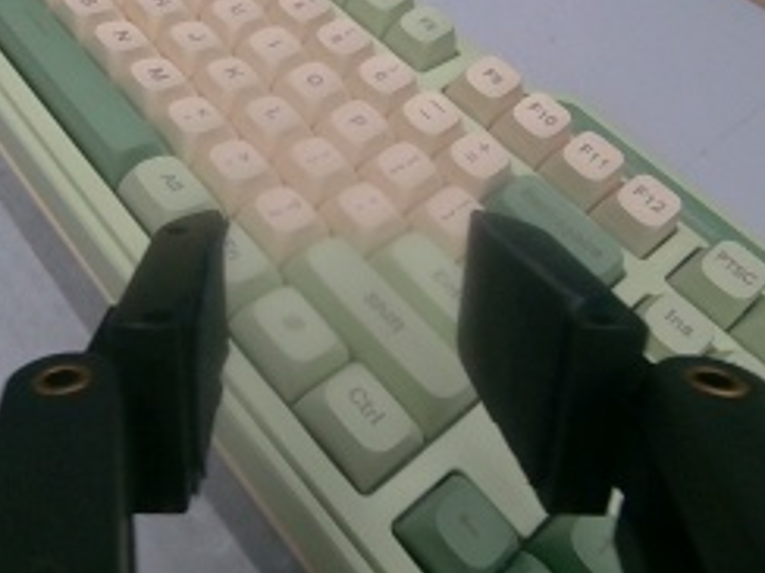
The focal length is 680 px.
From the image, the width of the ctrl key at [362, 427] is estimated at 2 centimetres.
